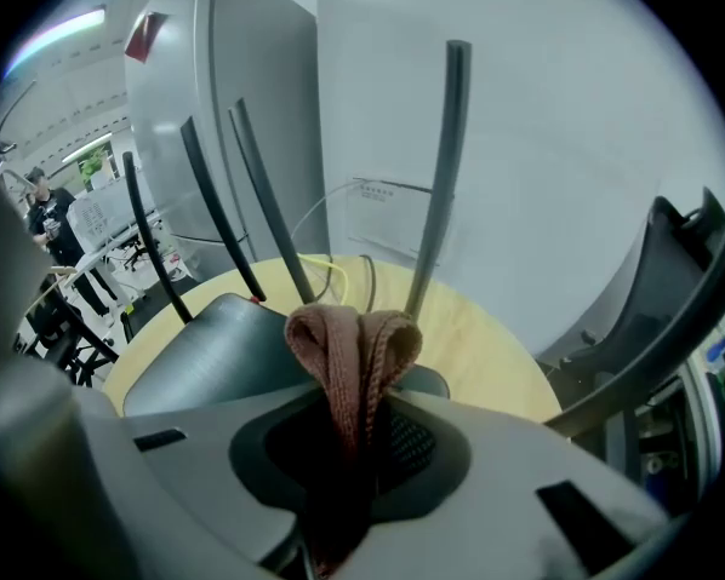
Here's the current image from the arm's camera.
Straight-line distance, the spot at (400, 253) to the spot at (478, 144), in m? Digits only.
0.342
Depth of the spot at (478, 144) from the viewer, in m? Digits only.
0.288
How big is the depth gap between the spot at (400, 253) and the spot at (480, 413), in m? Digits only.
0.475
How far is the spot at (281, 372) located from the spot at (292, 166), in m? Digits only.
0.679
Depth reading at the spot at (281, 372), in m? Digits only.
0.121
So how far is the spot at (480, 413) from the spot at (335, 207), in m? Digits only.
0.620
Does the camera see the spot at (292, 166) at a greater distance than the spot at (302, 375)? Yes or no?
Yes
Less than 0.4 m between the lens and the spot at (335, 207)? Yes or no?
No
